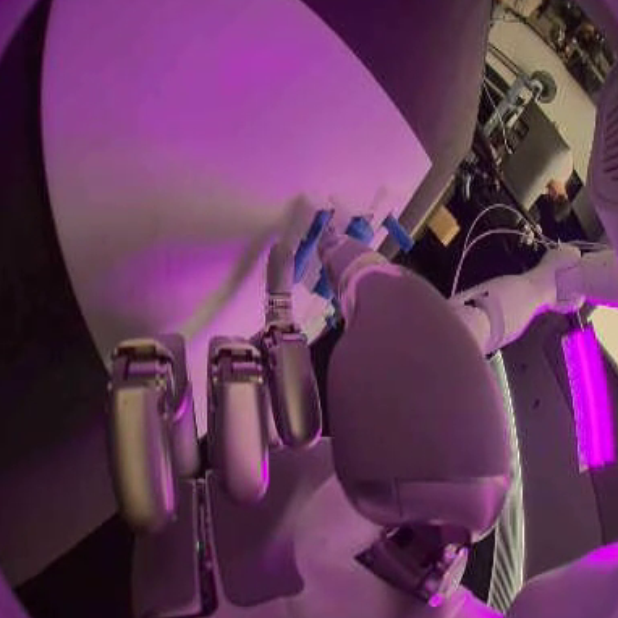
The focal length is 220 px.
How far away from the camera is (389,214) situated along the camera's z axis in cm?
24.7

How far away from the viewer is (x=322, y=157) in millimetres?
108

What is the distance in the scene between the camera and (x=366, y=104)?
9.9cm

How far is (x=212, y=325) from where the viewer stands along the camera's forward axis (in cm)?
13.5

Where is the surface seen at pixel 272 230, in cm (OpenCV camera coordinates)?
(-2.1, -3.6, 12.0)

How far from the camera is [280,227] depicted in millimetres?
124

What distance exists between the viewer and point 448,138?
258 millimetres

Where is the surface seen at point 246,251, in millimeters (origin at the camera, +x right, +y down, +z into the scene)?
(-34, -25, 115)

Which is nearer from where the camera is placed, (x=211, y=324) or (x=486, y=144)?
(x=211, y=324)

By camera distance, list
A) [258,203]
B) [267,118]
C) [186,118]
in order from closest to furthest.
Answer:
1. [186,118]
2. [267,118]
3. [258,203]

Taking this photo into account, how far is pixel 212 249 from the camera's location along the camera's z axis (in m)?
0.095

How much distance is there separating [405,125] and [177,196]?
0.170 m

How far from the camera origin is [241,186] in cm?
8.4

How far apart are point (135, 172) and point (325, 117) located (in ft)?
0.270

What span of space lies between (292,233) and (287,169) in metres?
0.043

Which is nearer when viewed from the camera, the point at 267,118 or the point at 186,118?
the point at 186,118

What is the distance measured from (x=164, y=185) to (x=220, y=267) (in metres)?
0.052

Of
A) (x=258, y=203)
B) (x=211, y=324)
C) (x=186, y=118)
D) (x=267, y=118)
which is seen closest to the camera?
(x=186, y=118)

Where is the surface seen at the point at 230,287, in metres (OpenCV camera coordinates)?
(-0.047, -0.010, 0.124)

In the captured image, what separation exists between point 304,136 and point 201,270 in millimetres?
70

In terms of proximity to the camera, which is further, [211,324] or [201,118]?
[211,324]

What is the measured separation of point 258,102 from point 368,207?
15.8 cm

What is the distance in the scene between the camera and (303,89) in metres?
0.070
